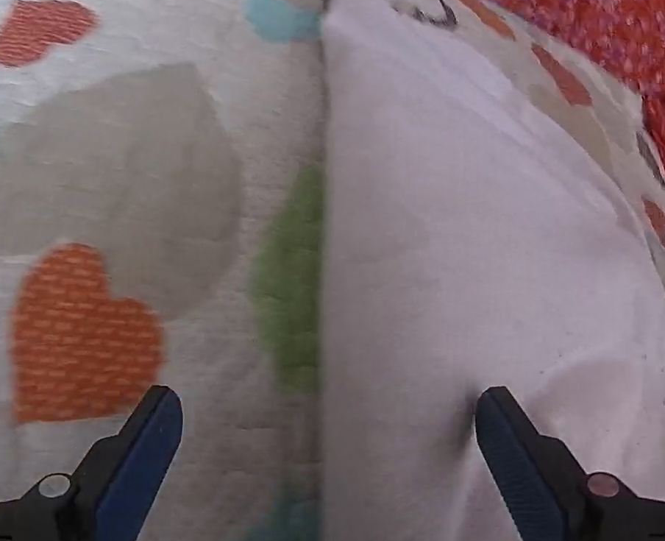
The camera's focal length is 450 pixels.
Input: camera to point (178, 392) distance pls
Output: about 13.5 centimetres
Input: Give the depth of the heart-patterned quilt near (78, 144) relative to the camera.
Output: about 15.9 centimetres
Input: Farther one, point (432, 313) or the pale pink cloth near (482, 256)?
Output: the pale pink cloth near (482, 256)
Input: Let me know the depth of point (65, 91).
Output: about 16.8 centimetres
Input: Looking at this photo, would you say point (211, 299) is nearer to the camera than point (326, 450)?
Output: no
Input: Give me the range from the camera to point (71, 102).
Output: about 16.6 centimetres
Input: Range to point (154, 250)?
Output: about 15.4 centimetres
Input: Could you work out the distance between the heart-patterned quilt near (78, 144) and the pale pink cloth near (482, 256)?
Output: about 16.4 centimetres
